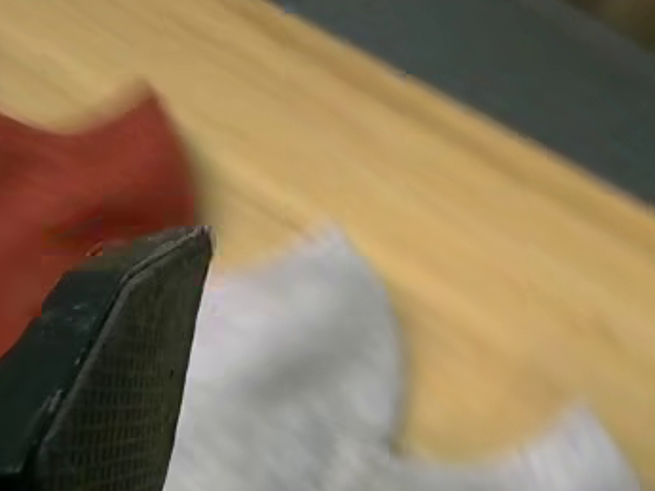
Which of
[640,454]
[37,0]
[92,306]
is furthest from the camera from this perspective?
[37,0]

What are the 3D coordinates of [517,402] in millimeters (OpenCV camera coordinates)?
(48, 39, 187)

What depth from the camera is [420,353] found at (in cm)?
19.6

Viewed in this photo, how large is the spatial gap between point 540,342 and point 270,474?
0.075m

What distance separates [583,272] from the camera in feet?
0.662

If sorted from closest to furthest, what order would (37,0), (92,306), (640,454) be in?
(92,306) → (640,454) → (37,0)

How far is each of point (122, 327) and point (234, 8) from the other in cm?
19.2

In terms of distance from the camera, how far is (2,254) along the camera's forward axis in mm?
213

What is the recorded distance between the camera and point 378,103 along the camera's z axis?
0.753 feet

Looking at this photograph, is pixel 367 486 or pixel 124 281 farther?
pixel 367 486

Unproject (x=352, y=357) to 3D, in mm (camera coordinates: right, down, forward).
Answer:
(7, 29, 196)

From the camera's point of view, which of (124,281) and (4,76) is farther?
(4,76)

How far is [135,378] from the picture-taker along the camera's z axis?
3.18 inches

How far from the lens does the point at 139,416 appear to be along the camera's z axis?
0.083 metres

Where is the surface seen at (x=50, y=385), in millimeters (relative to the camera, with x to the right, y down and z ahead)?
(-24, 12, 68)

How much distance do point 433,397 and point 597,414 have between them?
0.134 feet

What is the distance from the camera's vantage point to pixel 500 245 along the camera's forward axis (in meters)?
0.208

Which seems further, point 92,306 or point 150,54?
point 150,54

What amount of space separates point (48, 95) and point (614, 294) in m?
0.178

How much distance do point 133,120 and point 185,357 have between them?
0.451ft

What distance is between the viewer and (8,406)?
0.066m

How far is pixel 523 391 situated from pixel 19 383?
0.474 feet

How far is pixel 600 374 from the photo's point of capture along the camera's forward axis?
0.188m
